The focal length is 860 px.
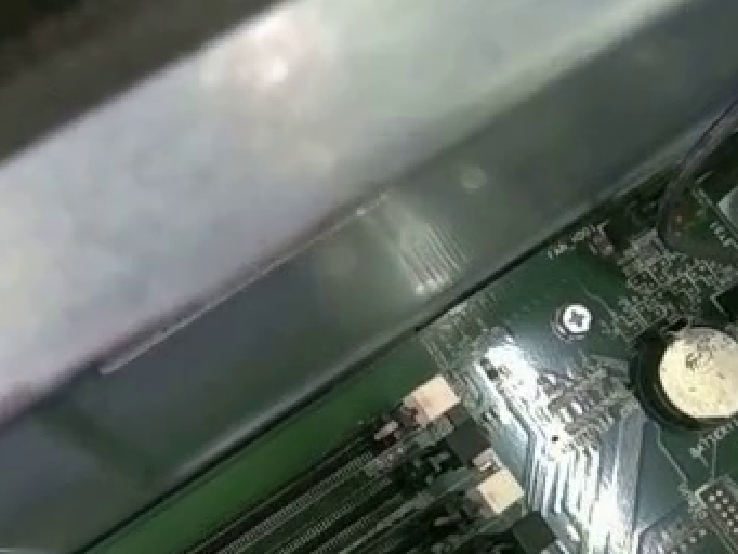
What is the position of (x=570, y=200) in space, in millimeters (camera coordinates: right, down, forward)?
(38, -14, 172)

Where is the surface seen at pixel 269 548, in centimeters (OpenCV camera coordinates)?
(-2.0, 5.4, 16.4)

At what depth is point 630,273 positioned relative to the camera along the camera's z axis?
0.641 feet

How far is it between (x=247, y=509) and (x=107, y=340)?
0.369 ft

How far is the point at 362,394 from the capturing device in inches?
6.95

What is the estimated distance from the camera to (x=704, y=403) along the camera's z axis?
18.2 centimetres

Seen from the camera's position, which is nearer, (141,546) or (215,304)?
(215,304)

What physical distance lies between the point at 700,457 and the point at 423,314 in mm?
66

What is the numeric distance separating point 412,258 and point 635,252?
9.8 centimetres

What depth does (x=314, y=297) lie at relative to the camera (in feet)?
0.321

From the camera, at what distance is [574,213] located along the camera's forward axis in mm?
190

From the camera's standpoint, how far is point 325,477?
6.66 inches

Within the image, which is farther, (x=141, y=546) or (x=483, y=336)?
(x=483, y=336)

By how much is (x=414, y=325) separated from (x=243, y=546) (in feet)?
0.188

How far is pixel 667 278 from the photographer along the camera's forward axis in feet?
0.644

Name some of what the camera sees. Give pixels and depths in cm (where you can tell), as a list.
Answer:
- case [120, 232]
- round silver coin battery [695, 375]: 18.4 cm

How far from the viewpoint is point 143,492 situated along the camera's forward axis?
0.152 metres
